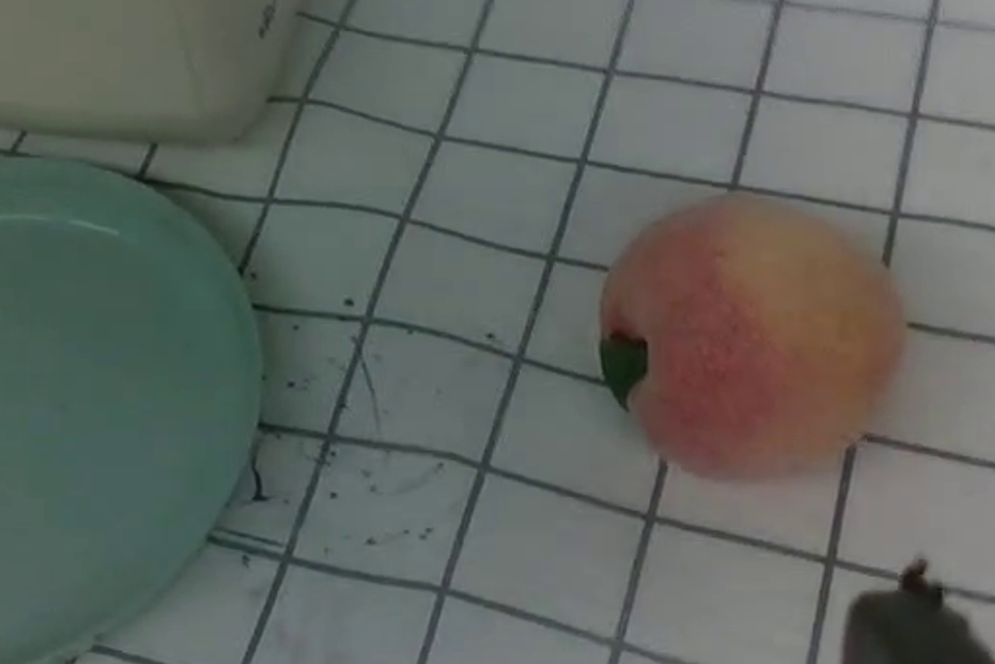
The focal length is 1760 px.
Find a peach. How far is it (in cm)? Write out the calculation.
Pixel: (751, 305)
Opposite edges: (602, 299), (889, 381)
Apparent span = sqrt((889 - 602)^2 + (381 - 299)^2) = 298 px
True span ≈ 7.6 cm
Depth = focal length * true span / apparent span = 1760 * 7.6 / 298 = 44.9 cm
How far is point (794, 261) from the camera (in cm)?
44.9
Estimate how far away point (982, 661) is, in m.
0.10
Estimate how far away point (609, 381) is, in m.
0.50
